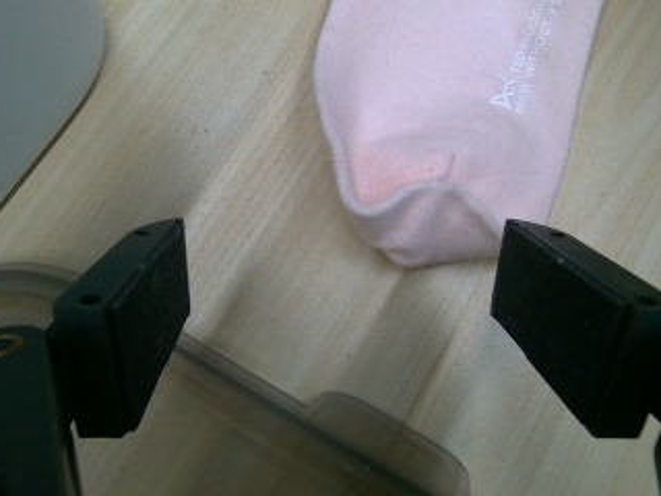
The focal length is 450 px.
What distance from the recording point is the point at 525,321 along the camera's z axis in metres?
0.09

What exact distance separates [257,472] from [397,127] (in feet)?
0.33

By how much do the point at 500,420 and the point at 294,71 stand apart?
11.4 centimetres

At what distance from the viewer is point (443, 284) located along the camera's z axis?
12.5cm

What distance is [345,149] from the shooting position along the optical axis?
0.430 feet

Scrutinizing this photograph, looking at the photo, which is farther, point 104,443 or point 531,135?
point 531,135

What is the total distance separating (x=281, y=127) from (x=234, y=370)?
0.07 meters

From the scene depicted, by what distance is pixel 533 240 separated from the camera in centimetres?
8.1

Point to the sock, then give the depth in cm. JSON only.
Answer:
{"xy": [451, 114], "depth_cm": 13.6}

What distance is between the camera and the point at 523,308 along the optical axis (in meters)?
0.09

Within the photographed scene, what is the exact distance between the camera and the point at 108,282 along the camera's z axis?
0.07 metres

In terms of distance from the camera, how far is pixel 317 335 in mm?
119

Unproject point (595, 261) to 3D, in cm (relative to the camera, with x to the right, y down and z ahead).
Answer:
(4.5, 0.2, 7.8)

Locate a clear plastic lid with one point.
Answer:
(288,412)

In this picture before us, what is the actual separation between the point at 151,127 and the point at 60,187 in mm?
30

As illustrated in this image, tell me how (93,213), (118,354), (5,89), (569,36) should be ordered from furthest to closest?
1. (569,36)
2. (93,213)
3. (5,89)
4. (118,354)

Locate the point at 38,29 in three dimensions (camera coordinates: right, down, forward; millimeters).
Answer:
(-67, -50, 99)

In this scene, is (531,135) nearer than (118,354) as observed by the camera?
No

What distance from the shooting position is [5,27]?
0.09 m
